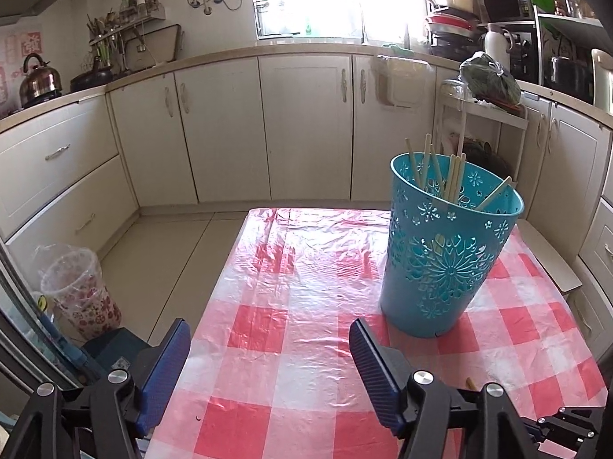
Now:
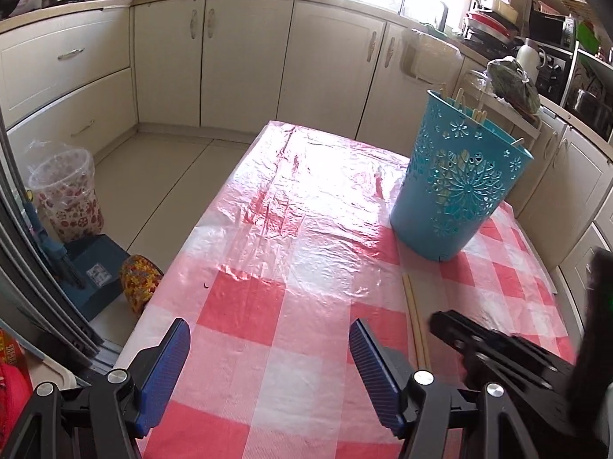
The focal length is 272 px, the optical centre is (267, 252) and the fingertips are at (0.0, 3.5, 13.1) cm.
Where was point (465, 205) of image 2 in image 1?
[451, 286]
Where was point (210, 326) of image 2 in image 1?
[206, 454]
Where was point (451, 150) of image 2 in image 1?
[424, 237]
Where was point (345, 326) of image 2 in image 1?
[329, 438]
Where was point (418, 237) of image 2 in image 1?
[408, 322]
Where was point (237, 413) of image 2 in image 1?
out of view
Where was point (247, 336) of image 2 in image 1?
out of view
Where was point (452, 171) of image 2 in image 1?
[430, 258]
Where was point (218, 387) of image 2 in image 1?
out of view
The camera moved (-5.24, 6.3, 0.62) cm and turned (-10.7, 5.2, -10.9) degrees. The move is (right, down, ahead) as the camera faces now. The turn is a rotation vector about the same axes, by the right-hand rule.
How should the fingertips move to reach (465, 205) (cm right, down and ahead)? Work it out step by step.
In image 1: (451, 286)
Lens distortion: too large to triangulate
Depth by eye ≈ 20.0 cm
Right of the camera ≈ 18.3 cm
Down from the camera ≈ -4.4 cm
Offset = (right, down, depth) − fingertips = (18.3, -4.4, 20.0) − (0.0, 3.5, 13.1) = (18.3, -7.9, 6.9) cm
Would the fingertips close on that exact spot? no
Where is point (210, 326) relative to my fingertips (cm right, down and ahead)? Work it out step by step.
In image 1: (206, 454)
Lens distortion: too large to triangulate
Depth by eye ≈ 18.2 cm
Right of the camera ≈ -4.0 cm
Down from the camera ≈ 5.2 cm
Offset = (right, down, depth) − fingertips = (-4.0, 5.2, 18.2) − (0.0, 3.5, 13.1) = (-4.0, 1.7, 5.1) cm
Would the fingertips close on that exact spot? no
